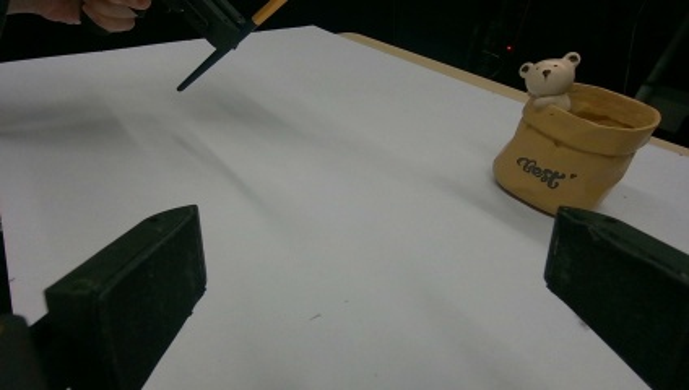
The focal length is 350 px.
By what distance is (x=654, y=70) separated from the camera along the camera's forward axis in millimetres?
1281

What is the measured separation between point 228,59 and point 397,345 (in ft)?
1.553

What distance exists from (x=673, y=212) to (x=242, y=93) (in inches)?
16.62

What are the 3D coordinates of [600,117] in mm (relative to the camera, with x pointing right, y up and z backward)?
(192, 57, -262)

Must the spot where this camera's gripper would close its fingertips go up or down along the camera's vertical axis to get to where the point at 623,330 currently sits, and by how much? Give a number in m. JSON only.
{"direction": "down", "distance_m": 0.021}

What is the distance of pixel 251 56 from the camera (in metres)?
0.529

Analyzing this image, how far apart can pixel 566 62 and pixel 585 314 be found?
0.203 metres

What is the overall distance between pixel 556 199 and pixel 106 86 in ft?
1.565

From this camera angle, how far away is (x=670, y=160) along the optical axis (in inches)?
13.33

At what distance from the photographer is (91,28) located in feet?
0.971

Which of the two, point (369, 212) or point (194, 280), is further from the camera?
point (369, 212)

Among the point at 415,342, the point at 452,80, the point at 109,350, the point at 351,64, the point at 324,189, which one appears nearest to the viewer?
the point at 109,350

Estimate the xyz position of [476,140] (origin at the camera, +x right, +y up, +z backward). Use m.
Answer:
(0.132, 0.054, -0.351)

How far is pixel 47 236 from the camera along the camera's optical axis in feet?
0.720

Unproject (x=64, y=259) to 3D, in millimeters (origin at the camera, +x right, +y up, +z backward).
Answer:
(-164, -38, -206)

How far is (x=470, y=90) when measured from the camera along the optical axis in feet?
1.525

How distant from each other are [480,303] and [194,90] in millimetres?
383

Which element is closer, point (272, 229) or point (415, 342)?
point (415, 342)

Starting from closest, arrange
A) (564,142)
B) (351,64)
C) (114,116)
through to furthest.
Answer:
(564,142) → (114,116) → (351,64)

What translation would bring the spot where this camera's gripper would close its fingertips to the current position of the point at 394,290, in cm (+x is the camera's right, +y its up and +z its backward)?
(2.0, -4.8, -8.7)

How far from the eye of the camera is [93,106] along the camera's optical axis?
1.209 feet

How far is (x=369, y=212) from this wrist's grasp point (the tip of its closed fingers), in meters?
0.142

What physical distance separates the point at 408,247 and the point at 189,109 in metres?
0.282

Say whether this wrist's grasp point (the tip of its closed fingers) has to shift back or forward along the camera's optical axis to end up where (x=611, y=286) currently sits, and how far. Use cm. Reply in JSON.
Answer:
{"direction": "back", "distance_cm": 4.0}

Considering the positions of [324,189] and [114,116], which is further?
[114,116]

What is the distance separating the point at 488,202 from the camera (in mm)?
271

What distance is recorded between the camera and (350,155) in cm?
31.6
